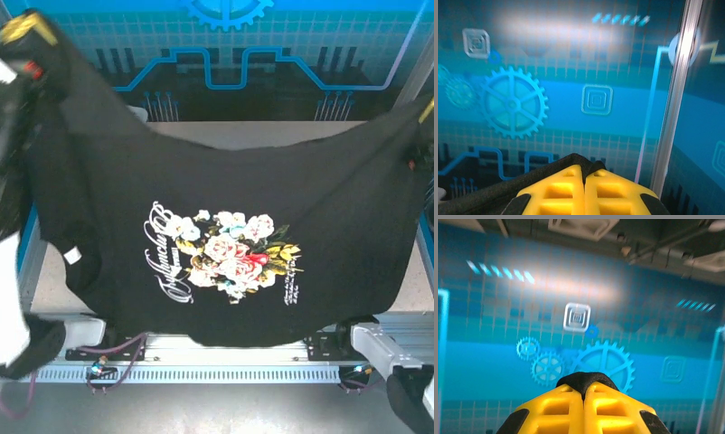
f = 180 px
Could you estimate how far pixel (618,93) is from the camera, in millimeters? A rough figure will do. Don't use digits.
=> six hundred fifty-one millimetres
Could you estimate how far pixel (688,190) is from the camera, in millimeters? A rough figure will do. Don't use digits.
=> five hundred twenty-nine millimetres
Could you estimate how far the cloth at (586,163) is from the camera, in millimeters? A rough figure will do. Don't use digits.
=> eighty-nine millimetres
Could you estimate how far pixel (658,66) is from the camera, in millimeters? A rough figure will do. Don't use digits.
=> six hundred eighteen millimetres
